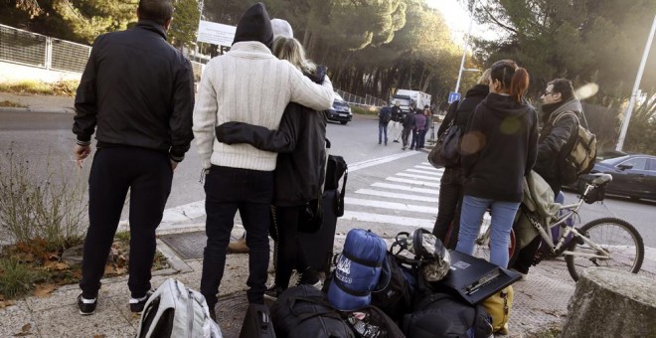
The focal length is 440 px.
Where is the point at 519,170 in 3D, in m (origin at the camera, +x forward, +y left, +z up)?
(3.27, -1.43, -0.01)

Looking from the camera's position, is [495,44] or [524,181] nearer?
[524,181]

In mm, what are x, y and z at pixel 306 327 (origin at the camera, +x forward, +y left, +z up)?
(2217, 108, -803)

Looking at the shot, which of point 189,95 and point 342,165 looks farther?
point 342,165

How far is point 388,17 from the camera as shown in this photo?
112 ft

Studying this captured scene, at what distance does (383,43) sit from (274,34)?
3819 cm

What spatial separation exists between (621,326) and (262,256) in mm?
2098

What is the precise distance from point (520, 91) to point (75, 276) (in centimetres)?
347

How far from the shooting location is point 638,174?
41.8ft

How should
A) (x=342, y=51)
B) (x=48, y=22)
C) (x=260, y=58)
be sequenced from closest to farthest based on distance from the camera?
1. (x=260, y=58)
2. (x=48, y=22)
3. (x=342, y=51)

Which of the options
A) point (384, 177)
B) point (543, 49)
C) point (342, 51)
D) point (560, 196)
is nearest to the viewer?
point (560, 196)

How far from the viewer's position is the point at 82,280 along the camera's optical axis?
2.67 metres

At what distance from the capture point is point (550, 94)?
13.8 feet

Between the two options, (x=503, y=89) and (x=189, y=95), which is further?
(x=503, y=89)

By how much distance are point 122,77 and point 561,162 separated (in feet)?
12.5

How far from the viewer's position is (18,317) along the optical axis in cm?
255

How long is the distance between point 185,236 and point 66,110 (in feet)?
36.8

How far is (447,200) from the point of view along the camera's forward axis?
13.1ft

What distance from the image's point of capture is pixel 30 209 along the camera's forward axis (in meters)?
3.27

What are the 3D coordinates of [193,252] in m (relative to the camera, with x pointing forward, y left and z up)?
(3.90, 1.20, -0.74)

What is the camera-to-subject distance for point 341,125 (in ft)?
76.4

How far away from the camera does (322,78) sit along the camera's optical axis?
9.53 feet

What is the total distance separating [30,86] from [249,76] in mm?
16456
